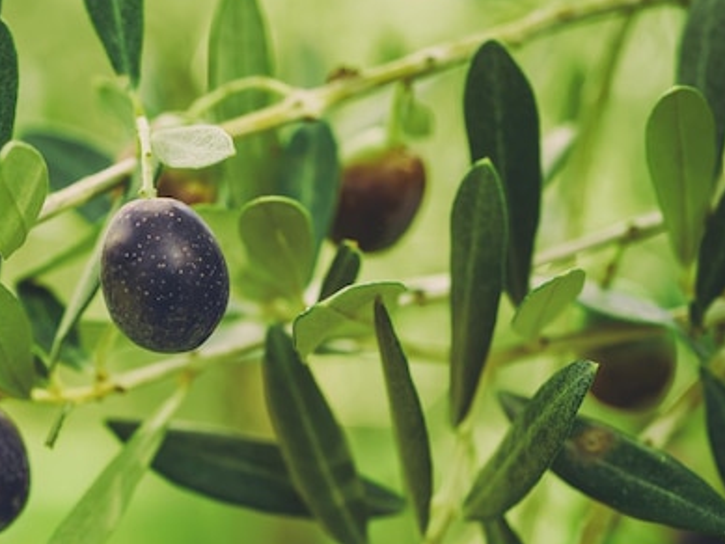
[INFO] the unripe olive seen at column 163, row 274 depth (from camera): 21.6 cm.
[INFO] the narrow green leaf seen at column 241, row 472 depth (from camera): 27.2 cm.
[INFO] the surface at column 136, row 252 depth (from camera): 21.7 cm.
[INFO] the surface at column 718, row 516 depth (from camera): 22.8 cm.
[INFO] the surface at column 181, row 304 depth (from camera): 21.7 cm.
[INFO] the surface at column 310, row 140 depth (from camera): 27.9 cm.
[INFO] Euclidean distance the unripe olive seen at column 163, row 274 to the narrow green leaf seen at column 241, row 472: 6.5 cm.
